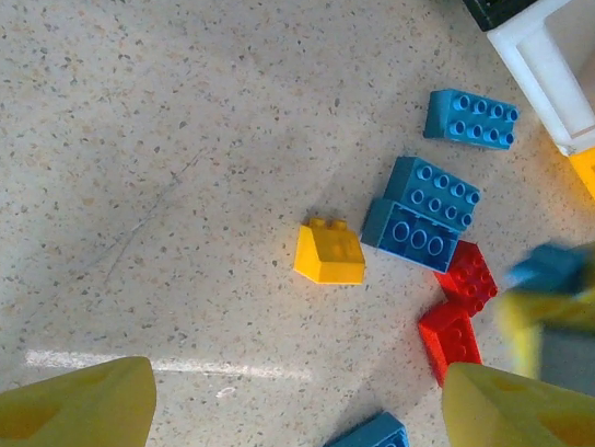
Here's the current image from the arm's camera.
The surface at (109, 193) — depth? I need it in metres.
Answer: Around 0.215 m.
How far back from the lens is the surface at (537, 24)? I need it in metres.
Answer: 0.259 m from the camera.
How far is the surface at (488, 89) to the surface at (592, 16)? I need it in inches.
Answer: Straight line: 4.9 in.
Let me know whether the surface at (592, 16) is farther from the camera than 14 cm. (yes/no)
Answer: yes
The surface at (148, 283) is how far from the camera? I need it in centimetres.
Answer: Depth: 23.0 cm.
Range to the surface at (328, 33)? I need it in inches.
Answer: 9.9 in.
